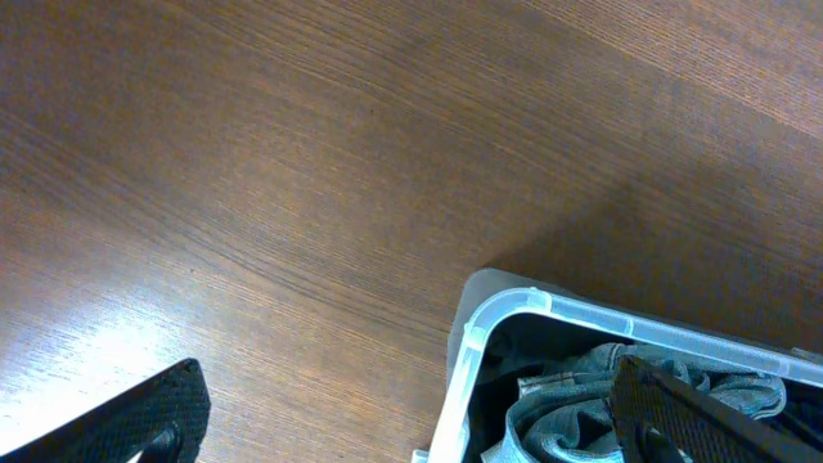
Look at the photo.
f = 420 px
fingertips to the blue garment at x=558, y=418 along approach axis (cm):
7.6
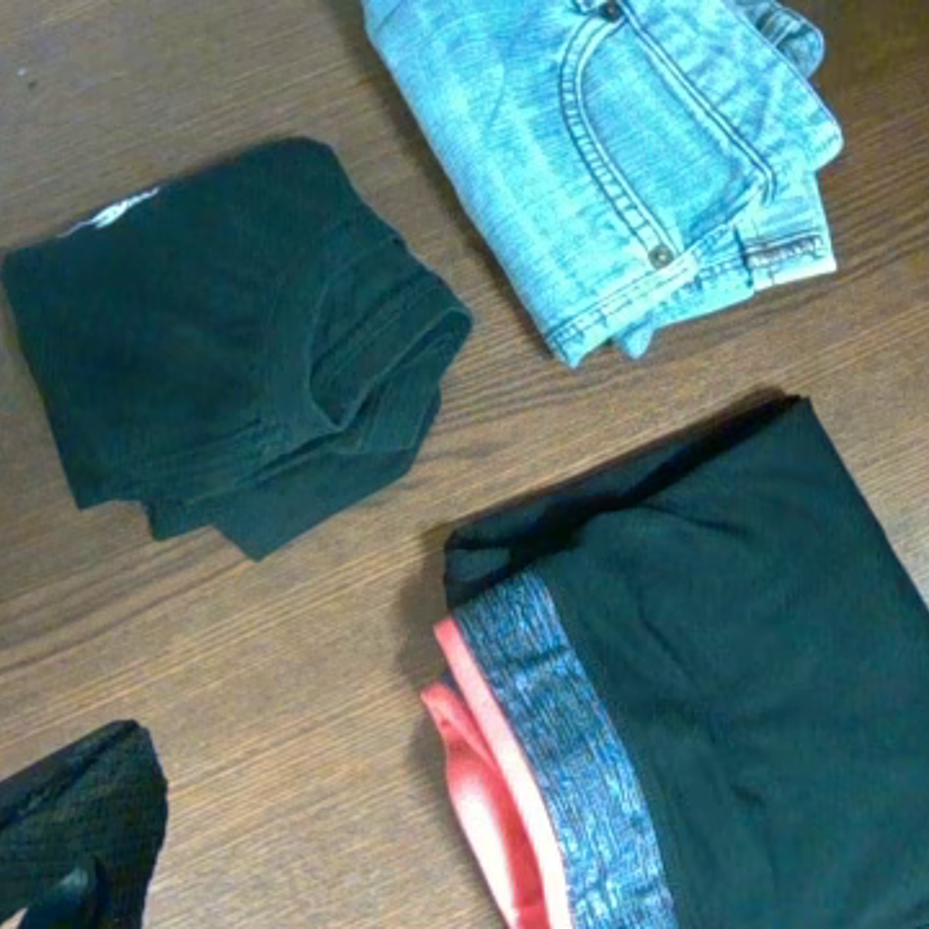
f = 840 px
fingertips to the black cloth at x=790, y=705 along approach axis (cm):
18.9
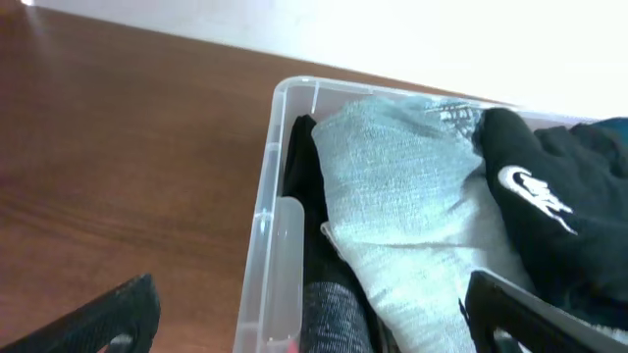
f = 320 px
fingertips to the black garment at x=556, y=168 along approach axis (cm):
9.9
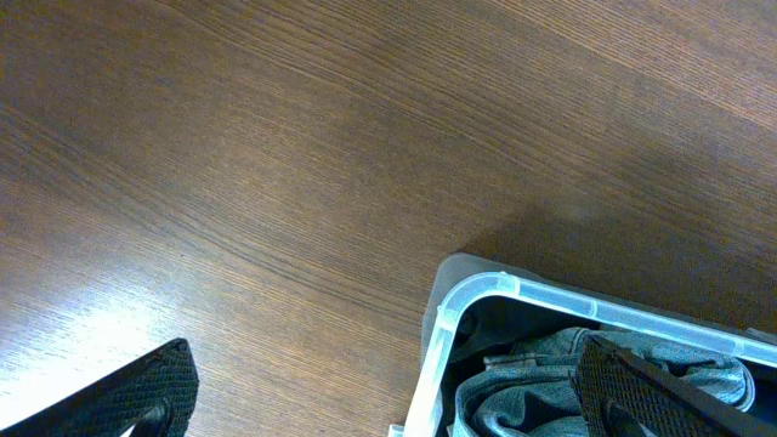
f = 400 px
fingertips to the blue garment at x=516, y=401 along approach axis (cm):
7.5
